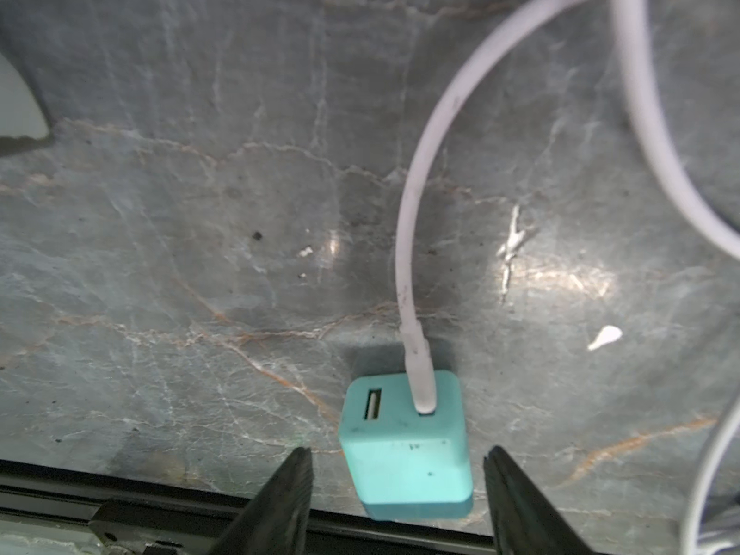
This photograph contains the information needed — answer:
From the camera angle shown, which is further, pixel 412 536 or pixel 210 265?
pixel 412 536

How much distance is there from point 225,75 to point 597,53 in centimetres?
8.1

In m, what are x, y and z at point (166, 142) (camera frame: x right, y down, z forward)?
(-0.052, -0.033, 0.085)

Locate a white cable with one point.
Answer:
(405,269)

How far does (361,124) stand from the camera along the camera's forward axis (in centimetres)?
7.5

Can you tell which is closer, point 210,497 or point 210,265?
point 210,265

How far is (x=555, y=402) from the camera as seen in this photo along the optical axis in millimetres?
110

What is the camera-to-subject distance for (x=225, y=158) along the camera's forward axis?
85 mm

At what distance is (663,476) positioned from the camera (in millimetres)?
123

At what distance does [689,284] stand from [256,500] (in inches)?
4.95

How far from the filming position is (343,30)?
67 mm

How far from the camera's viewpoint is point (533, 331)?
9.6 centimetres

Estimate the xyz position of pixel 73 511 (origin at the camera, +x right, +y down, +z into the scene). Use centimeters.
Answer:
(-17.6, 13.1, 20.2)

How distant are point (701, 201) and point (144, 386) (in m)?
0.197

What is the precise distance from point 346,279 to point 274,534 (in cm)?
6.0

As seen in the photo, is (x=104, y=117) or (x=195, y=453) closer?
(x=104, y=117)

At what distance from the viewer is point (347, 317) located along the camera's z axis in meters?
0.104

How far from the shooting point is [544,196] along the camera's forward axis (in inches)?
2.98
